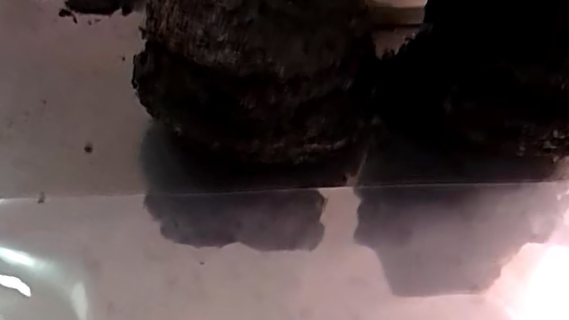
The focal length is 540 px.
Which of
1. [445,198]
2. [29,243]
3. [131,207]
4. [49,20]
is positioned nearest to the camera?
[29,243]

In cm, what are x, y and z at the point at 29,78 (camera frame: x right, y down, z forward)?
(-28.6, -9.1, 58.0)

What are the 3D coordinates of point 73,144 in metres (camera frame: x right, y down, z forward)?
(-0.209, -0.015, 0.519)

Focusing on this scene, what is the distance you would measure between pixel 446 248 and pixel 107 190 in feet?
0.999

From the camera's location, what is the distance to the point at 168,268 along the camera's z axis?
0.424 m

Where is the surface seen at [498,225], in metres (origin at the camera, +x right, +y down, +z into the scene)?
(0.190, 0.057, 0.508)

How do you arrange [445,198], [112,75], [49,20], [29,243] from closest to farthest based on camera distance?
1. [29,243]
2. [445,198]
3. [112,75]
4. [49,20]

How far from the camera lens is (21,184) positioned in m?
0.469

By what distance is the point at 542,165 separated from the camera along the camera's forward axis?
0.559m

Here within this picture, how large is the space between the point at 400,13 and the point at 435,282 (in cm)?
40.4

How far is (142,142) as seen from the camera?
0.528m

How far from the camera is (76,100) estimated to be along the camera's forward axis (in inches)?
22.24

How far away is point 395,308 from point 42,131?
0.367m

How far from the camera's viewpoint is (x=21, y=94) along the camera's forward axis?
1.813ft

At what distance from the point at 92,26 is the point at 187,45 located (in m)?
0.286

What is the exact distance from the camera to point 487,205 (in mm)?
530

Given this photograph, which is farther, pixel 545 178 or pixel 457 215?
pixel 545 178

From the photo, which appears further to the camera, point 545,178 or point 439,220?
point 545,178

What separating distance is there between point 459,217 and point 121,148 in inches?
12.79

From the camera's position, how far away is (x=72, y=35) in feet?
2.163

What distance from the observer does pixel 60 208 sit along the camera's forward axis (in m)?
0.455

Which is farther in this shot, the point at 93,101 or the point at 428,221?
the point at 93,101
